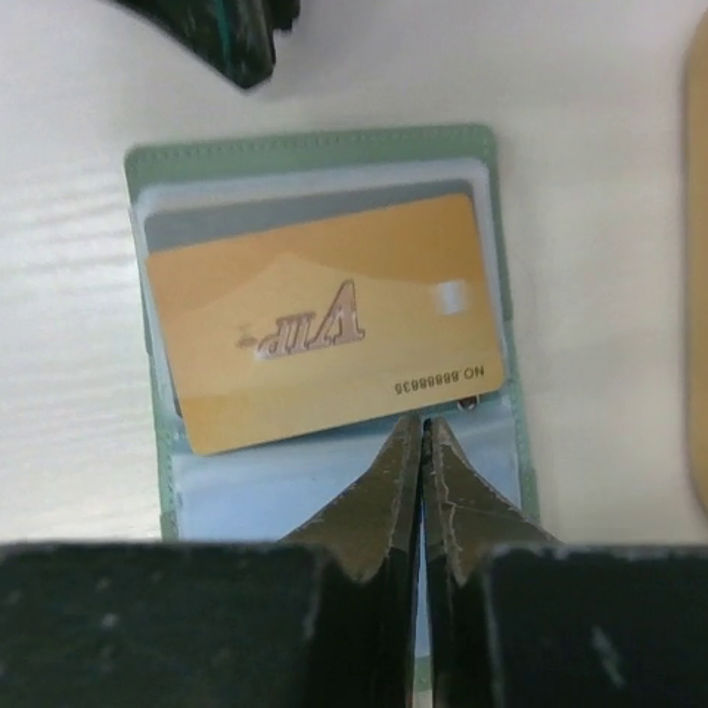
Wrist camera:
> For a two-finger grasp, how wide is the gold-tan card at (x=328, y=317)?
2.1 inches
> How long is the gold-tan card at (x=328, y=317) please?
3.4 inches
